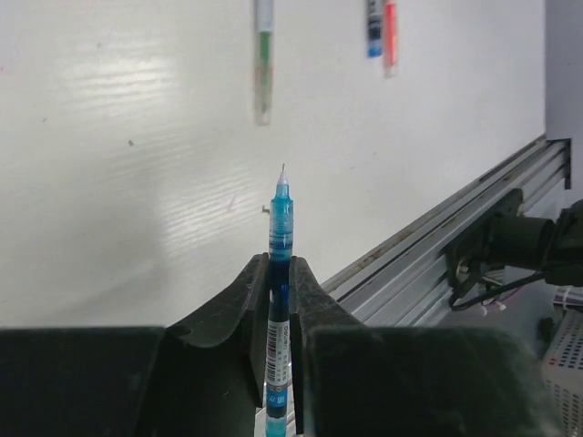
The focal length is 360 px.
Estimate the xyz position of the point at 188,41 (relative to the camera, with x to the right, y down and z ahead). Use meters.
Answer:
(-0.056, -0.096, 0.187)

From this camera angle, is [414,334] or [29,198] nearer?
[414,334]

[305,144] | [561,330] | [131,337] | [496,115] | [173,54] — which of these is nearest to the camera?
[131,337]

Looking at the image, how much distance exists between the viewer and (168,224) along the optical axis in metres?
0.192

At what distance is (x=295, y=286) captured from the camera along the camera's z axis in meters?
0.105

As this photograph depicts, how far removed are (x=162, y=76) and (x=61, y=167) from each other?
0.217 feet

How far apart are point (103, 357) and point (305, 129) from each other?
226 mm

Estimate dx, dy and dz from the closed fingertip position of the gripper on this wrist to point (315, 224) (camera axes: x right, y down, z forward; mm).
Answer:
(22, -16, 112)

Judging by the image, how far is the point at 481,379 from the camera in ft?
0.103

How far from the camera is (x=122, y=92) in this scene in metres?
0.170

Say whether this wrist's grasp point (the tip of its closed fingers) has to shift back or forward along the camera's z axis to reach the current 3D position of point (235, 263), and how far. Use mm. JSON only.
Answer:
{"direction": "forward", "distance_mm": 72}

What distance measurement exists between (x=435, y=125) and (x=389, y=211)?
0.352 feet

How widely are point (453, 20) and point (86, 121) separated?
348 millimetres

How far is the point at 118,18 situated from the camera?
0.541ft

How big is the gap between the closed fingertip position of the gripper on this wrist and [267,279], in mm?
30

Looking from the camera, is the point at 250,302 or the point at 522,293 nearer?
the point at 250,302

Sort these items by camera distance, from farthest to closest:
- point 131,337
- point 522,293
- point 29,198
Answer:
point 522,293, point 29,198, point 131,337

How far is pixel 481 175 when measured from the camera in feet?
1.407

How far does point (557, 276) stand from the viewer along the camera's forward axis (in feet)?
1.215

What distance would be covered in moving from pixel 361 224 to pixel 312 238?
5.4cm

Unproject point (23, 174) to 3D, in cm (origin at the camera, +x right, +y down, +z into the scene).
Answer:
(-11.5, -2.1, 14.9)

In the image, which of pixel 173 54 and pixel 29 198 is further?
pixel 173 54

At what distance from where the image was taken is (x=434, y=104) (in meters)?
0.342

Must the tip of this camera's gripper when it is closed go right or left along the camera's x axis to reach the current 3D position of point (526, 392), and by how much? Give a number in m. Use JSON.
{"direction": "right", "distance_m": 0.026}

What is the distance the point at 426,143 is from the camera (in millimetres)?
342

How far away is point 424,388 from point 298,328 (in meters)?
0.048

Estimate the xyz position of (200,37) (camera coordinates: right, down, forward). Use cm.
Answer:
(-5.0, -10.0, 19.1)
